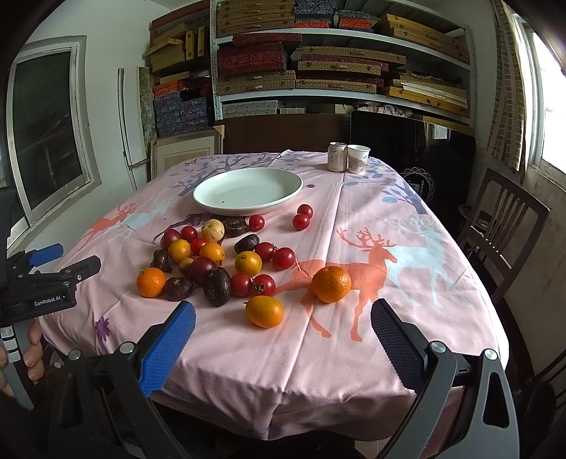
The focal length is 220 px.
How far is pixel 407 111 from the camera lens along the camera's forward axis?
1.177m

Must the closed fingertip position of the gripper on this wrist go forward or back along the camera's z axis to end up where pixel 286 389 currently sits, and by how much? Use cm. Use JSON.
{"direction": "forward", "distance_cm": 2.9}

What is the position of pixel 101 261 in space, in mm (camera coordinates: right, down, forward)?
(-372, 41, 324)

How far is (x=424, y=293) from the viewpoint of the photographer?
247mm

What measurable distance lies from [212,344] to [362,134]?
136.0cm

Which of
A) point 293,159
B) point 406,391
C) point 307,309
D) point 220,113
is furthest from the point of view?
point 220,113

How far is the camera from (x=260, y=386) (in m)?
0.160

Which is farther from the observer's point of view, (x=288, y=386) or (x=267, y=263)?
(x=267, y=263)

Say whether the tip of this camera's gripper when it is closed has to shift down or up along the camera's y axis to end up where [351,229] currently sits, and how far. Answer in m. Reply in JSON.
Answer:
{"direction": "up", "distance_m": 0.058}

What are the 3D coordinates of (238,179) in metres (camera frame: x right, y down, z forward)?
(-0.127, -0.169, 0.577)

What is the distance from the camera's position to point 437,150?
1103mm

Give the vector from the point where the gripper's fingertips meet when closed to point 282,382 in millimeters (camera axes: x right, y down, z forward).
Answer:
(-3, 89, 35)

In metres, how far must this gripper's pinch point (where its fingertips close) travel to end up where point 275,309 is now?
0.094

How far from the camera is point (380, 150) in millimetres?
1200

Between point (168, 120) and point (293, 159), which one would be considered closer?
point (293, 159)

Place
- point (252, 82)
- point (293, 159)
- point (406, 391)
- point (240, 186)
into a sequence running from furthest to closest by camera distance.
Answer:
point (252, 82) → point (293, 159) → point (240, 186) → point (406, 391)

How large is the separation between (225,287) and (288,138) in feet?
4.354

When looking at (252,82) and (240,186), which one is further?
(252,82)

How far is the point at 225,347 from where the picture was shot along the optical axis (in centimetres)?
19.7

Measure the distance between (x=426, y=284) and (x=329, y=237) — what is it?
0.180m

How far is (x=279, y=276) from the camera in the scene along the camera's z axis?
294 millimetres

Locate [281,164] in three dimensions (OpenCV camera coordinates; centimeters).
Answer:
(-1.1, -26.8, 73.0)

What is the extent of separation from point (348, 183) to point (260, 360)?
0.513 metres

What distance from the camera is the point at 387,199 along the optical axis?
468mm

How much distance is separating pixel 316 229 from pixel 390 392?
0.965ft

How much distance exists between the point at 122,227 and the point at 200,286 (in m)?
0.334

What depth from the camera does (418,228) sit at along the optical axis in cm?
37.2
